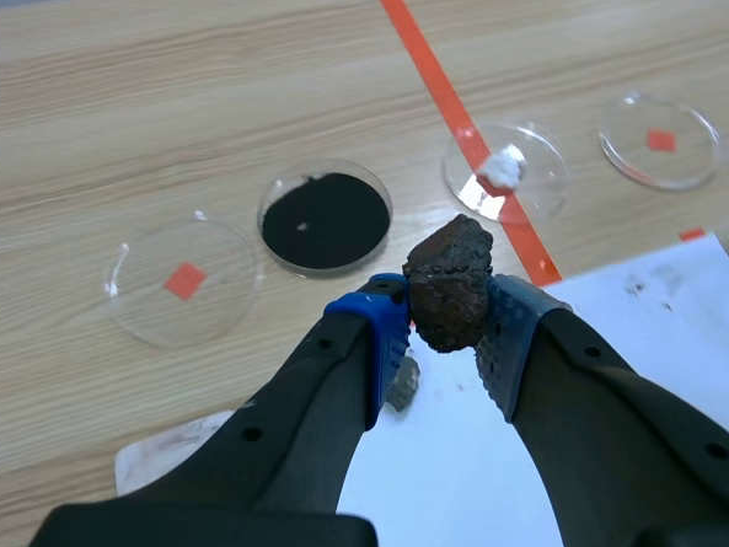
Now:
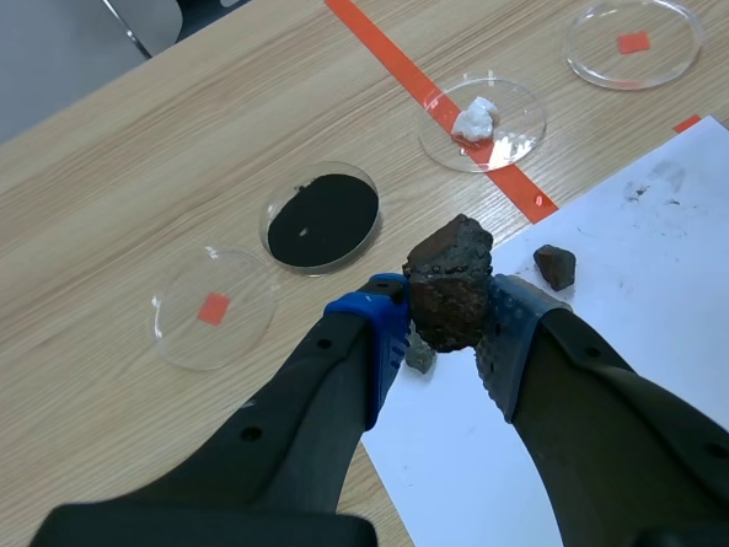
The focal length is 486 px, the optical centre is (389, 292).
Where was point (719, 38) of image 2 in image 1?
out of view
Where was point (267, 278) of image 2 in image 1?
[252, 264]
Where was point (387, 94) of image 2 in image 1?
[420, 109]
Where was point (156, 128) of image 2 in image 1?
[162, 60]
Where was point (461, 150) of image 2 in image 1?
[482, 192]
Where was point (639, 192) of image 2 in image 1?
[638, 286]
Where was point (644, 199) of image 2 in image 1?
[642, 295]
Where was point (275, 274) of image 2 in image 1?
[263, 263]
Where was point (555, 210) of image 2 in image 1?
[558, 280]
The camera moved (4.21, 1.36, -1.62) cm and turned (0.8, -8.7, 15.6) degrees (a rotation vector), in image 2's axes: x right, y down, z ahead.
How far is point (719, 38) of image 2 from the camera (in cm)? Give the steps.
In image 1: out of view, so can't triangulate
Depth ≈ 33.1 cm
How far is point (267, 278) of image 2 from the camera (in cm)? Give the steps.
In image 1: (252, 264)
Lens distortion: small
Without the rotation = (252, 264) rotated by (-0.8, 8.7, -15.6) degrees = (327, 298)
Disparity in x = 327 − 267 = 60 px
Pixels from centre = 327 − 389 = -62 px
Depth = (focal length × move right − pixels from centre × move ahead) ÷ disparity = (486 × 4.21 − (-62) × (-1.62)) ÷ 60 = (2046.06 − 100.44) ÷ 60 = 1945.62 ÷ 60 = 32.4 cm
